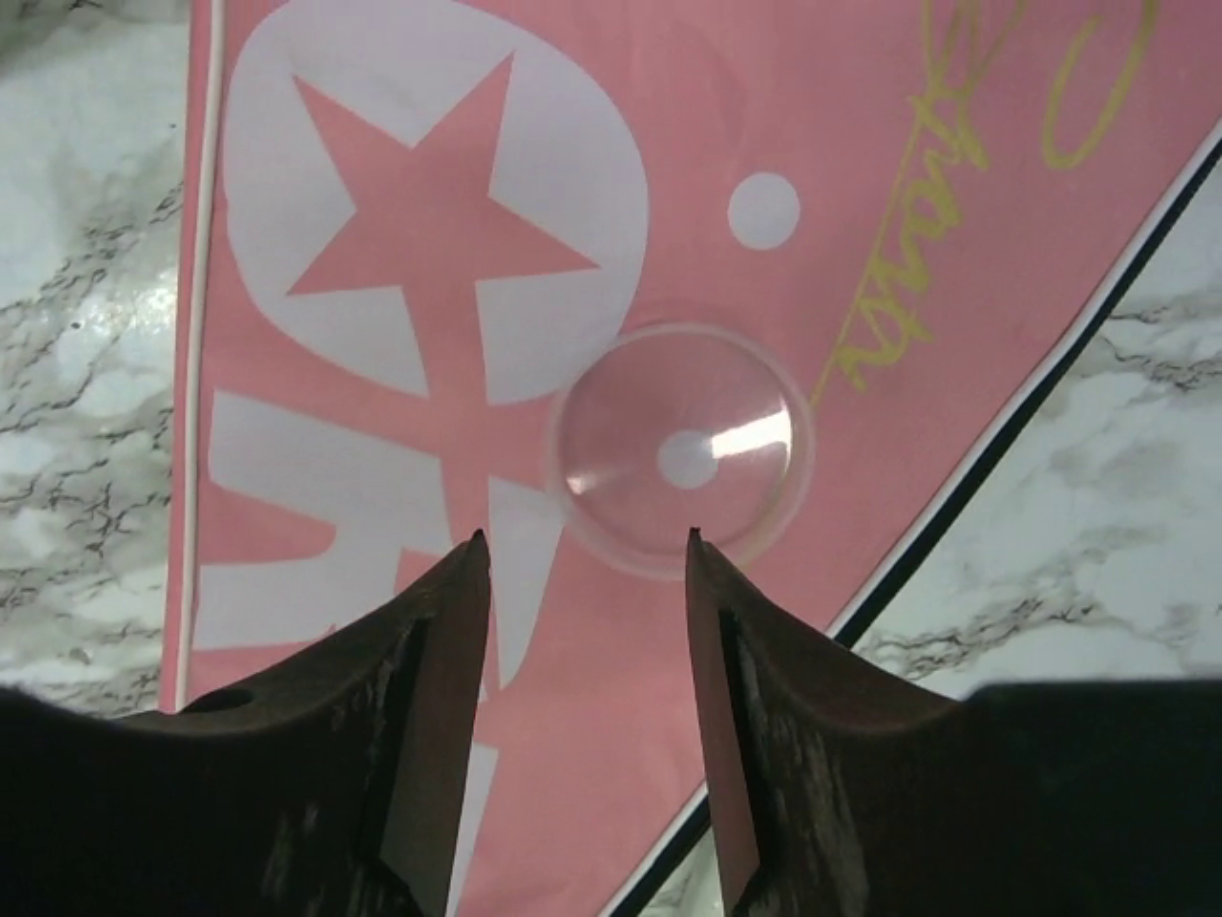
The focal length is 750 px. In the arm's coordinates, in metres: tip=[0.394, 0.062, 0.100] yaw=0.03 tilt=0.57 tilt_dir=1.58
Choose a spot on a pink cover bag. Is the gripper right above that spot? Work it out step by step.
Pink cover bag: at (888, 205)
Spot straight below the gripper: (589, 481)
Gap right in the image ≈ 0.072 m
Gap up in the image ≈ 0.068 m
Image right, in the arm's axes = (cos(yaw), sin(yaw)) = (cos(0.03), sin(0.03)) = (1.000, 0.030)
Image up, in the arm's axes = (-sin(yaw), cos(yaw)) = (-0.030, 1.000)
Move = gap right * image right + gap up * image up = 0.072 * (1.000, 0.030) + 0.068 * (-0.030, 1.000) = (0.070, 0.070) m
New position = tip + move = (0.394, 0.062) + (0.070, 0.070) = (0.464, 0.132) m
Distance to move = sqrt(0.070^2 + 0.070^2) = 0.099 m
Lined up (within 0.02 m)? 0.099 >= 0.02, so no
